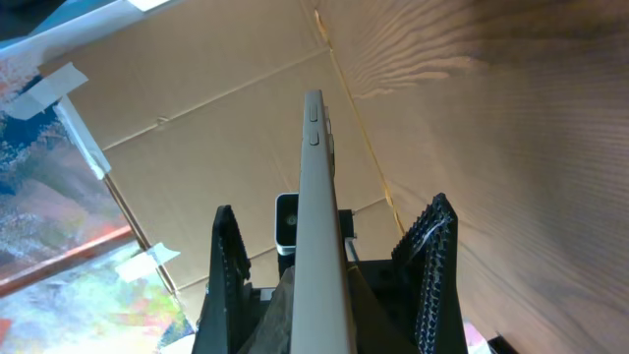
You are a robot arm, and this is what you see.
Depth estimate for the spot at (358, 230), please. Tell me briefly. About 0.80 m from the camera.
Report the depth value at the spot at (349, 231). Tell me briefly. Somewhere near 0.23 m.
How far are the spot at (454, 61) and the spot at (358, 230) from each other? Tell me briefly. Estimated: 0.58 m.
